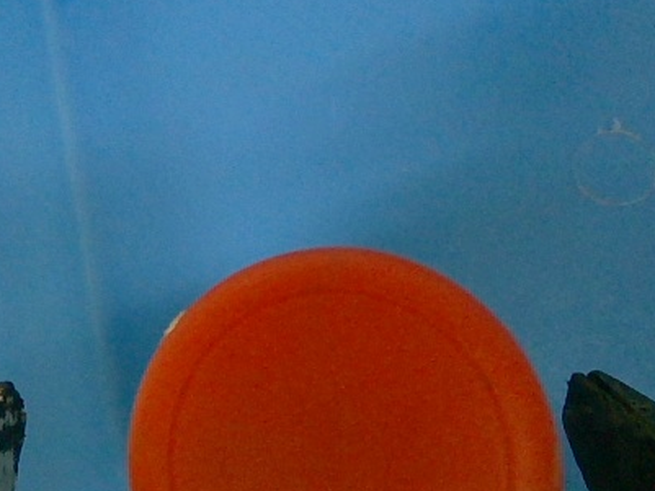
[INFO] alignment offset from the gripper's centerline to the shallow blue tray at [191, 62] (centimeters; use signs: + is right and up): (-2, 3)
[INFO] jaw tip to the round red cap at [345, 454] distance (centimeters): 4
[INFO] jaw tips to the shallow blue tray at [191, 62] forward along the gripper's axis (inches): 3
